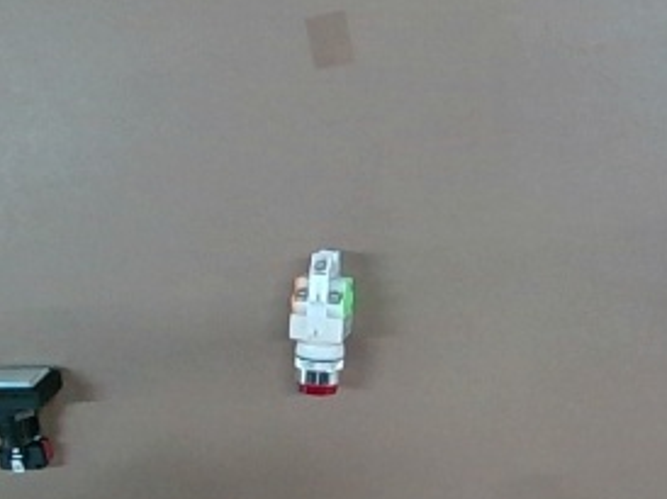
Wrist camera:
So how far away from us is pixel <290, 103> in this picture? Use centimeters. 56.6 centimeters.
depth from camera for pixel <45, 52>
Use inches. Maybe 23.1 inches.
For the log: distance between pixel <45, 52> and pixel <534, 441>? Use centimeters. It comes to 37.1 centimeters.
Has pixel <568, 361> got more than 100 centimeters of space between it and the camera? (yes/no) no
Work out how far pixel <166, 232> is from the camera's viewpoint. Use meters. Close to 0.587 meters.
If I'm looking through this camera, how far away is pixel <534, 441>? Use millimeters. Roughly 562 millimeters.
